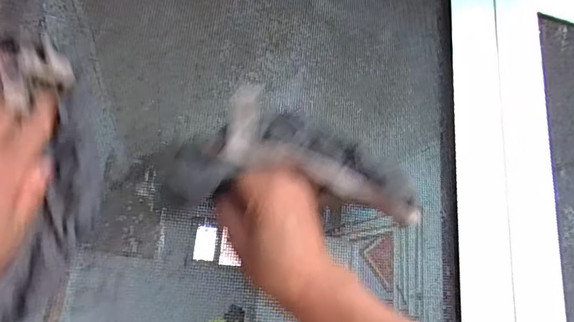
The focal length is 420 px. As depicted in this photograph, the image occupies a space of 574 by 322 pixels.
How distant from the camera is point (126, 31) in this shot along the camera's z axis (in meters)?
0.35

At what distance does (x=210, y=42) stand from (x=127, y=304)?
8.90 inches

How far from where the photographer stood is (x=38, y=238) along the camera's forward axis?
10.72 inches

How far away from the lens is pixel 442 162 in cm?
39.8

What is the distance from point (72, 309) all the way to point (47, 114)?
0.459ft

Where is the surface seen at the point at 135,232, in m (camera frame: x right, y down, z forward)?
(-0.115, 0.054, 0.315)

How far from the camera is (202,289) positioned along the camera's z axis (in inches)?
12.63

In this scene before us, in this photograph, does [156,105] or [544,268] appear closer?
[156,105]

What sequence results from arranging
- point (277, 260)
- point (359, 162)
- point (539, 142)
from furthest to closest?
point (539, 142) → point (359, 162) → point (277, 260)

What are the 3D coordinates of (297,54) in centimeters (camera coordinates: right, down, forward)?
(1.0, -10.0, 39.1)

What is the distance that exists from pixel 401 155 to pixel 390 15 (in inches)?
5.83

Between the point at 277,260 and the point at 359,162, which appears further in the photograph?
the point at 359,162

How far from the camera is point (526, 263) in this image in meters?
0.38

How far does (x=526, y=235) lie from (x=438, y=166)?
0.337 ft

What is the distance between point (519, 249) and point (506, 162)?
0.276 ft

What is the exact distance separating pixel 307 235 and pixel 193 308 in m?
0.11

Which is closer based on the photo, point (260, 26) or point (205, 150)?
point (205, 150)

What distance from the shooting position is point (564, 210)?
1.391 ft

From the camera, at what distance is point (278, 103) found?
374 mm

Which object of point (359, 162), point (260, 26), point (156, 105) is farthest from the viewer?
point (260, 26)

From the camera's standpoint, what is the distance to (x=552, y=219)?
0.40m

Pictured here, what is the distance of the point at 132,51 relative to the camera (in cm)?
35.0

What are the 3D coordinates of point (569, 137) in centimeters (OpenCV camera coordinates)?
(31.2, -2.6, 45.9)
